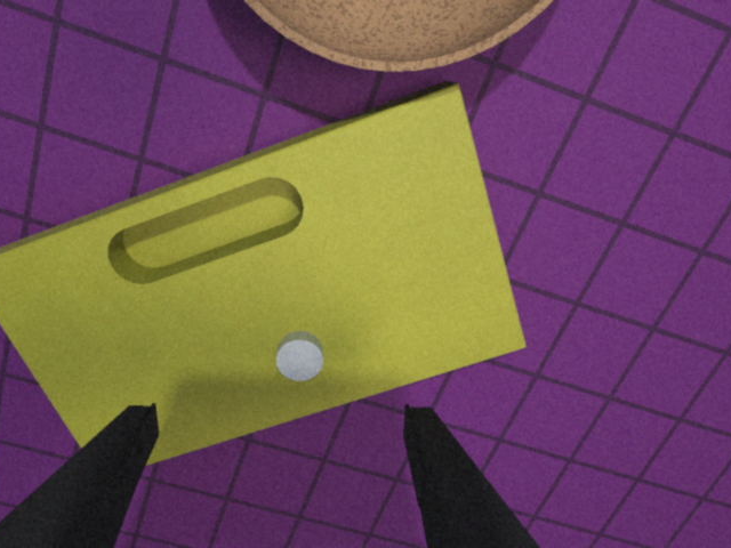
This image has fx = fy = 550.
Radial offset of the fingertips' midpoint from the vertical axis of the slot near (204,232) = 0.043 metres
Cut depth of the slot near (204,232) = 0.014 metres
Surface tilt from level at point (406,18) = 39°
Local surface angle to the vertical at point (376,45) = 34°
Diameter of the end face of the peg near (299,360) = 0.015 metres
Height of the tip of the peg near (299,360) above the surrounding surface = 0.006 metres
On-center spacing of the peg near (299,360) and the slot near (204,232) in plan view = 0.050 metres
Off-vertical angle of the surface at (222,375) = 90°
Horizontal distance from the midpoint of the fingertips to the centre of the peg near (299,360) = 0.007 metres
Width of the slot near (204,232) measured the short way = 0.019 metres
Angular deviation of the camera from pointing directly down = 22°
